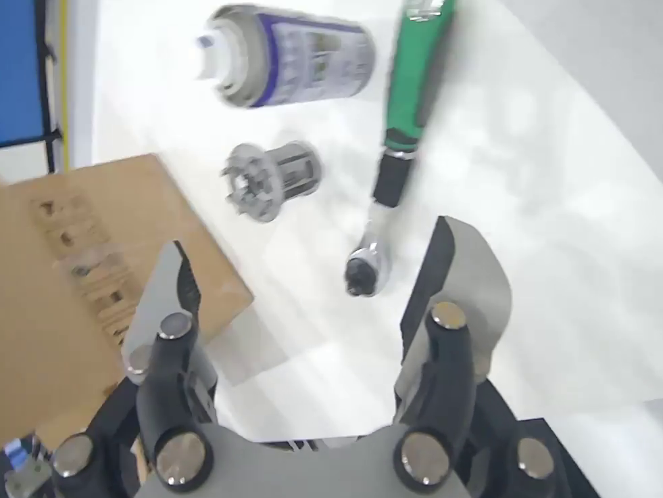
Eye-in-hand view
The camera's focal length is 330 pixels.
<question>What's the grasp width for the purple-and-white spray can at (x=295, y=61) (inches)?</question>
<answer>1.7</answer>
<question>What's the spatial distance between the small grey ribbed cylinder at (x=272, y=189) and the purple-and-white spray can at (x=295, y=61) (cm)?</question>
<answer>9.4</answer>
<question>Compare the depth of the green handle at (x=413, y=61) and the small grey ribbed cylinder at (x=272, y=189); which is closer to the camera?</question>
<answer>green handle</answer>
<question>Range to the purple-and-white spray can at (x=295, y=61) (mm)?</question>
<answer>153</answer>
